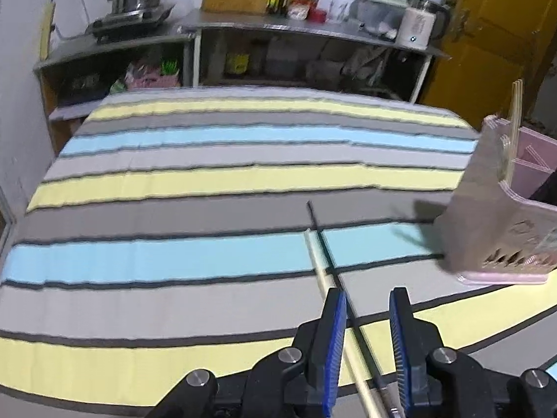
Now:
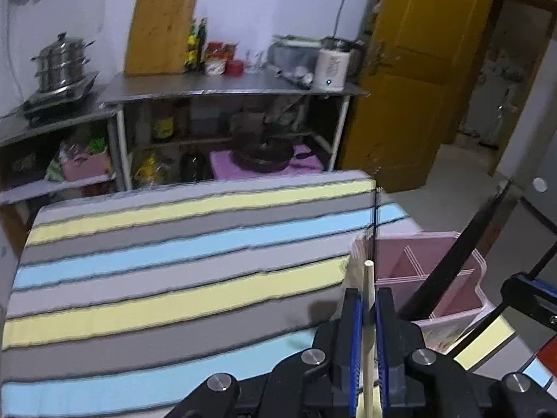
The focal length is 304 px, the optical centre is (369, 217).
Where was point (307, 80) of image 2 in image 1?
[391, 35]
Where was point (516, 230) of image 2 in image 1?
out of view
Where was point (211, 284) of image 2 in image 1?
[305, 165]
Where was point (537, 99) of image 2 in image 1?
out of view
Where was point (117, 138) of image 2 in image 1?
[192, 62]
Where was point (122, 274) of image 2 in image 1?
[198, 146]
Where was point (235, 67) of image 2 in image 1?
[318, 15]
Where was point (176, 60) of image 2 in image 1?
[257, 1]
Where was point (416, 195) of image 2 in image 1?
hidden
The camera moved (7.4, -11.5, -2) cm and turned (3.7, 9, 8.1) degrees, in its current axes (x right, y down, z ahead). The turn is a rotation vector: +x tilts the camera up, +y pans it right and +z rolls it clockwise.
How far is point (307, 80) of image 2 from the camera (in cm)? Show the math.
Same point in image 1: (391, 35)
Lens distortion: too large to triangulate
Estimated depth: about 126.9 cm
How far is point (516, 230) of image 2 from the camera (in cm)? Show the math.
Same point in image 1: out of view, so can't triangulate
Estimated depth: about 115.4 cm
